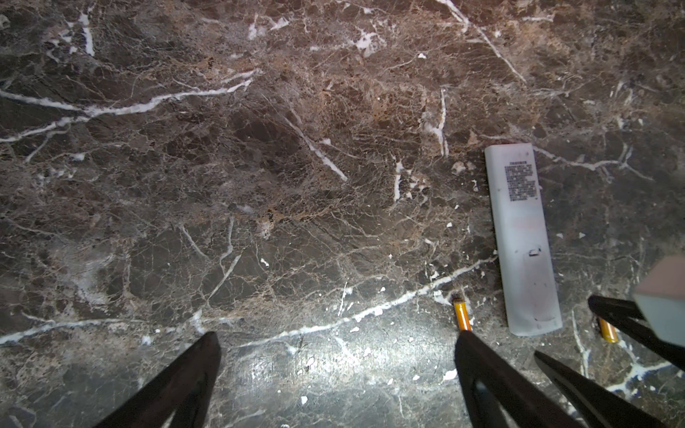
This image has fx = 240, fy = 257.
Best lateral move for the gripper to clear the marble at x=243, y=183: right.
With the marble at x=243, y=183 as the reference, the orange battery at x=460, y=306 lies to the right in the picture.
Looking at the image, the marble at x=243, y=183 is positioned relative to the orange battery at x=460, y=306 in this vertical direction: up.
